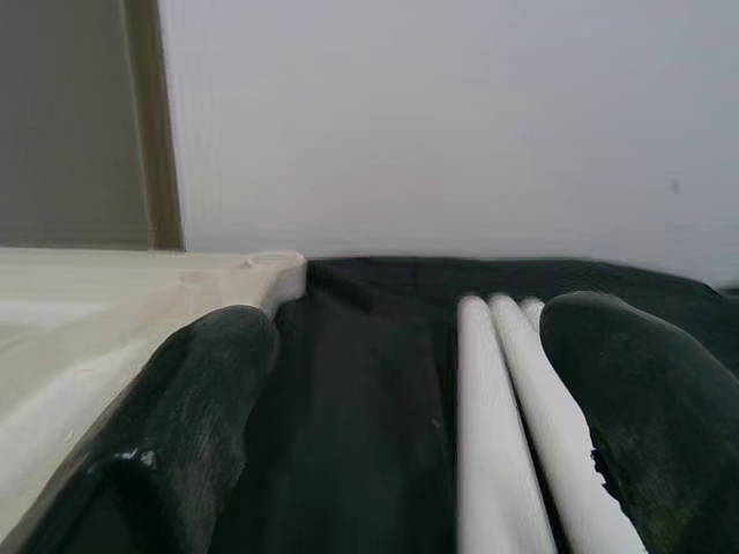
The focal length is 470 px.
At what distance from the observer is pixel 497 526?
0.171 metres

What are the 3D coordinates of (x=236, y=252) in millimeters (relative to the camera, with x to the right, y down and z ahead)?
(-156, -22, 549)

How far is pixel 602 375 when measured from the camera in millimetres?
78

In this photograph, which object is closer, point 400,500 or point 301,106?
point 400,500

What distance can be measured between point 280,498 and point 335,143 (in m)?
0.382

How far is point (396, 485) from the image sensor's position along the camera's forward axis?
0.729 feet

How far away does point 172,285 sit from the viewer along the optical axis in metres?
0.415

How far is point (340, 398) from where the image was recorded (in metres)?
0.291

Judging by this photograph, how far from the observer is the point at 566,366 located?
0.091 m

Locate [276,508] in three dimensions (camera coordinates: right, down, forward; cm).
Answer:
(-4.0, 10.3, 20.2)

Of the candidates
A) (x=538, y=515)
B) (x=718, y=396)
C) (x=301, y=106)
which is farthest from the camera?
(x=301, y=106)

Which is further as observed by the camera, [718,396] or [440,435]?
[440,435]

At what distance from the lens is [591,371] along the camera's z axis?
0.081m

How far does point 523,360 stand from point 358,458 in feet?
0.425

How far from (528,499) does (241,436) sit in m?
0.152

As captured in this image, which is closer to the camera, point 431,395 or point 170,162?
point 431,395

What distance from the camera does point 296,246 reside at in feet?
1.754

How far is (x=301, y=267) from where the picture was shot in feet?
1.548

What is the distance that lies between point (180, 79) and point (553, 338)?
523 mm

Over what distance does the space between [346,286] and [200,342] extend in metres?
0.402

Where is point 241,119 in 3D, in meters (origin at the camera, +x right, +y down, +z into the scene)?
(-0.139, -0.164, 0.509)

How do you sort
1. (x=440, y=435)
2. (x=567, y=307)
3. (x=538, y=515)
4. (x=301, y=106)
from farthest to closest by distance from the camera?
(x=301, y=106) → (x=440, y=435) → (x=538, y=515) → (x=567, y=307)

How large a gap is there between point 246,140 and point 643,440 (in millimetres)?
508
